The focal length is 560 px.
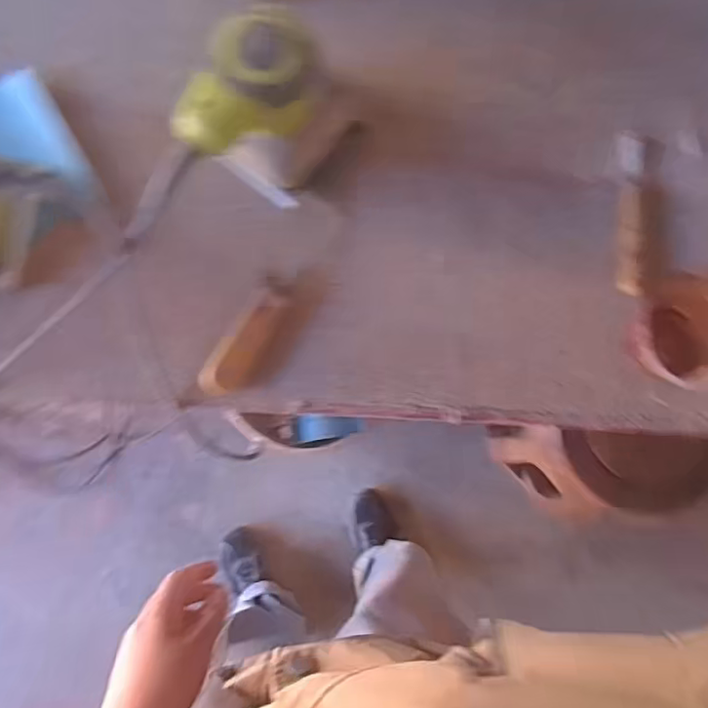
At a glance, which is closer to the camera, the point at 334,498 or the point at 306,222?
the point at 306,222

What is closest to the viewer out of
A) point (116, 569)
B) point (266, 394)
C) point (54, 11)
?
point (266, 394)

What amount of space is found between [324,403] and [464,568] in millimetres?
946

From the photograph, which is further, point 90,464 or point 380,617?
point 90,464

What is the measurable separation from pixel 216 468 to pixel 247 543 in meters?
0.171

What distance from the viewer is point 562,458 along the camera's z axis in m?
0.831

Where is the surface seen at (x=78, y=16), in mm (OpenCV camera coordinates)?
(-259, -319, 540)

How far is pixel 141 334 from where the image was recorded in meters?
0.459

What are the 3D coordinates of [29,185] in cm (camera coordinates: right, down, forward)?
(-27.5, -14.4, 49.3)

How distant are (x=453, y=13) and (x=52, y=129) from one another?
1.191 feet

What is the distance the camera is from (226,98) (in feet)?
1.261

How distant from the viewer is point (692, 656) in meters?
0.239

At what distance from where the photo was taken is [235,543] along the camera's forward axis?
1.194m

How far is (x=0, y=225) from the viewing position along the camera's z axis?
1.561 ft

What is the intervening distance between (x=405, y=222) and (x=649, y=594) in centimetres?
112.4

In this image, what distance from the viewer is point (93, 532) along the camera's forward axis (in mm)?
1216

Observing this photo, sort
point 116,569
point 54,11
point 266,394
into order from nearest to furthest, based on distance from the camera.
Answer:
point 266,394, point 54,11, point 116,569

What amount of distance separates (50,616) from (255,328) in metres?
1.064

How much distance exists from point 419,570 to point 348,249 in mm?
584

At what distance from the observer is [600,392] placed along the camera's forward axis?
0.475 meters

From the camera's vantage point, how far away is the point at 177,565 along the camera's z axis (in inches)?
47.51

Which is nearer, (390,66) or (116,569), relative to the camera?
(390,66)

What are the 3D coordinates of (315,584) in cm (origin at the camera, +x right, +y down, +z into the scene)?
(-8.1, 50.1, 124.3)
